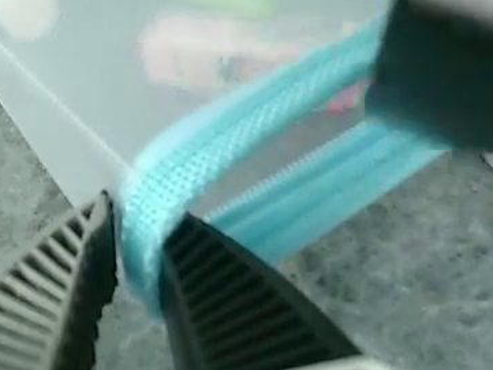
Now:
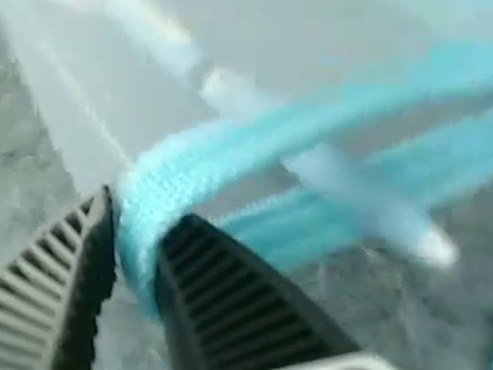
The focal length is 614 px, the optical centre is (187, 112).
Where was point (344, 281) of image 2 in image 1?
hidden
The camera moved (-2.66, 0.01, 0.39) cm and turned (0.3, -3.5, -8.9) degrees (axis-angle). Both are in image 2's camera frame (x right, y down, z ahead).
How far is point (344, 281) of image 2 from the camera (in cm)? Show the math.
Same point in image 1: hidden, so can't triangulate
Estimated depth ≈ 17.6 cm
